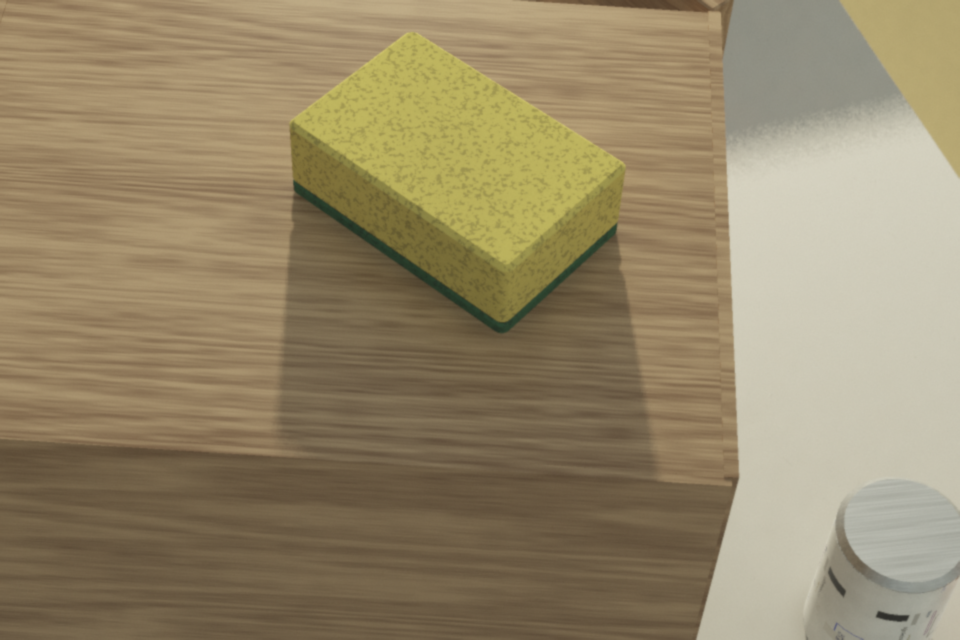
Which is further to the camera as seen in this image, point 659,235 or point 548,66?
point 548,66

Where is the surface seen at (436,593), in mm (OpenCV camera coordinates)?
(-17, 108, 728)

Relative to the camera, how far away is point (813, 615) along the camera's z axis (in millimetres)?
1061

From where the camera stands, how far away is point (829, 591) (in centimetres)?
102.8

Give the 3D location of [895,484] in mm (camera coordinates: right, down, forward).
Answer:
(231, 91, 1020)

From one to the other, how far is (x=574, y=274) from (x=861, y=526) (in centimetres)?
35.9

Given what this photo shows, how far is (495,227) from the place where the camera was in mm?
676

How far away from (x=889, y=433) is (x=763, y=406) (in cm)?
8.2

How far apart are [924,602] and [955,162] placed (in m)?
1.480

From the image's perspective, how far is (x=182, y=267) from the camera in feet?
2.330

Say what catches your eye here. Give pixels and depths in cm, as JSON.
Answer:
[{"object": "sponge", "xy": [456, 179], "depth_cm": 69.0}]

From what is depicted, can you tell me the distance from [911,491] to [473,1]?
1.300ft

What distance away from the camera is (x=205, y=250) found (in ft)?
2.349

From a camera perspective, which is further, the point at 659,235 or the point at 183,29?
the point at 183,29

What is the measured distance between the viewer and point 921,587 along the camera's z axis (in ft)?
3.223

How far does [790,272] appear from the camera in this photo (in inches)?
49.49

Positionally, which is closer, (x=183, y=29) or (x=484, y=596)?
(x=484, y=596)

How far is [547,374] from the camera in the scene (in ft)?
2.246
